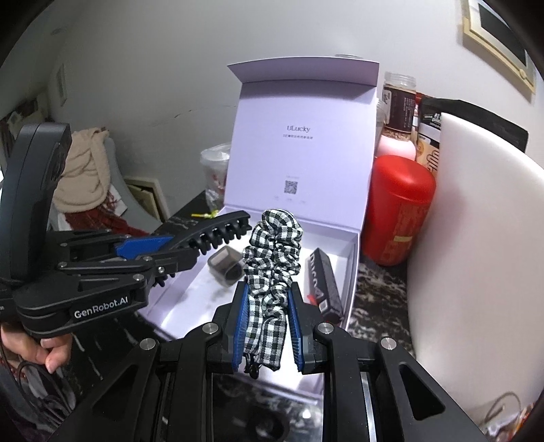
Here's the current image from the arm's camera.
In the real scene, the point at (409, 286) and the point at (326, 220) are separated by 16.4 cm, point to point.
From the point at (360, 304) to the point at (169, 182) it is 83.3 cm.
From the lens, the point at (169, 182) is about 80.2 cm away.
